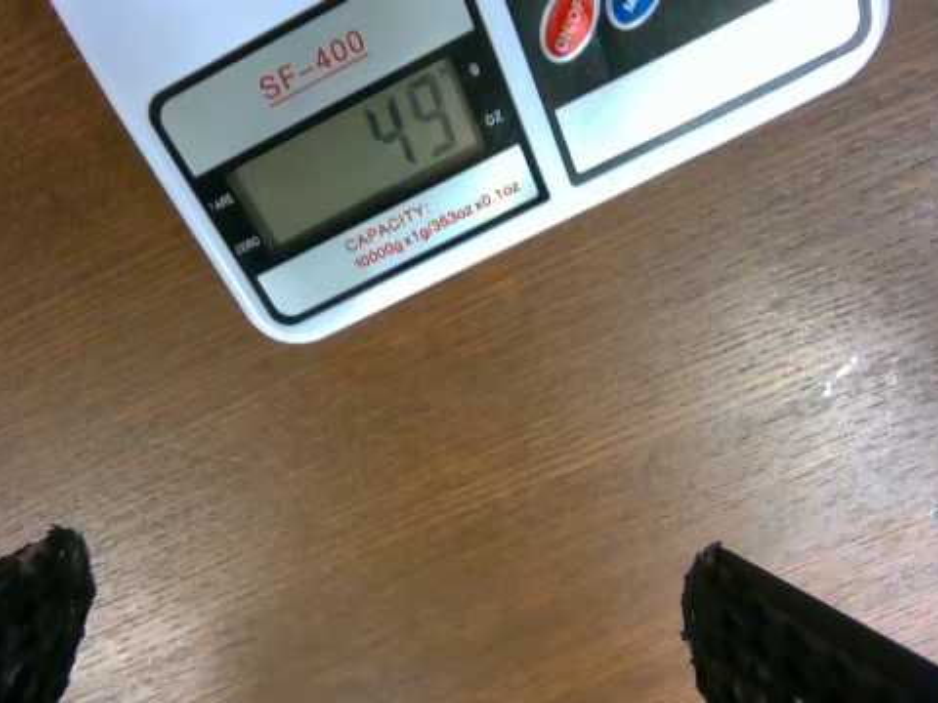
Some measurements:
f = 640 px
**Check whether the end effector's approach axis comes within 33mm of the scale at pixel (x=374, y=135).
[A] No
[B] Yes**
[A] No

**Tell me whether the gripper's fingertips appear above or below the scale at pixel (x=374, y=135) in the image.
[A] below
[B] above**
[A] below

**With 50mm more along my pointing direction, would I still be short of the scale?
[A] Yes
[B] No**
[A] Yes

